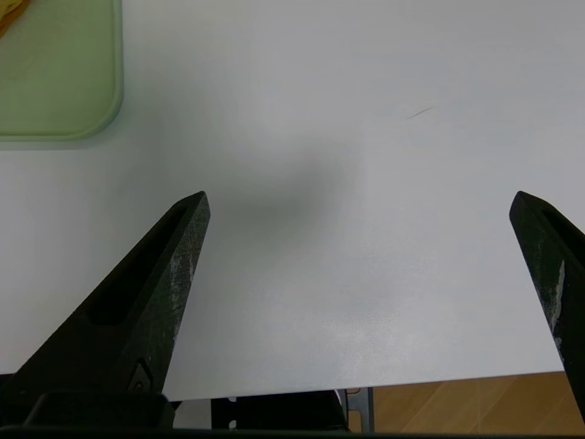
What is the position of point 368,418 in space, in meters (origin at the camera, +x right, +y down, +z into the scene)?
(0.069, 0.180, 0.351)

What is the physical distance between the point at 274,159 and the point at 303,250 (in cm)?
6.4

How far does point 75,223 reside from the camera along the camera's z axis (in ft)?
0.866

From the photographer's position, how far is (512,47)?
0.276 m

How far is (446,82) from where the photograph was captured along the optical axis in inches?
10.78

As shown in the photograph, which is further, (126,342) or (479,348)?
(479,348)

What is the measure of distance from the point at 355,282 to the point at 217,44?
18.6 cm

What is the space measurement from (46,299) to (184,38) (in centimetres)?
19.1

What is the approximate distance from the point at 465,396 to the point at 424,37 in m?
1.086

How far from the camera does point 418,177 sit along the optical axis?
271 millimetres

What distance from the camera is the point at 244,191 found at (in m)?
0.268

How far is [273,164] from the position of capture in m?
0.269

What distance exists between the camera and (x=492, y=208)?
27.3 cm

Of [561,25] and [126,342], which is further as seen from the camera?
[561,25]

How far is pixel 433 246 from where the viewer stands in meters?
0.271

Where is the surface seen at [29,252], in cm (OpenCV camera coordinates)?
(-16.6, 2.1, 26.3)

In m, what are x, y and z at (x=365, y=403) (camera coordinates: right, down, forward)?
(0.064, 0.159, 0.334)

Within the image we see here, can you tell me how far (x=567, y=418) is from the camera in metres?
1.079

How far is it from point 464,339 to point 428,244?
7.2 cm

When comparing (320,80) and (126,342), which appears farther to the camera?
(320,80)

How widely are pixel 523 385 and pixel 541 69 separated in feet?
3.627
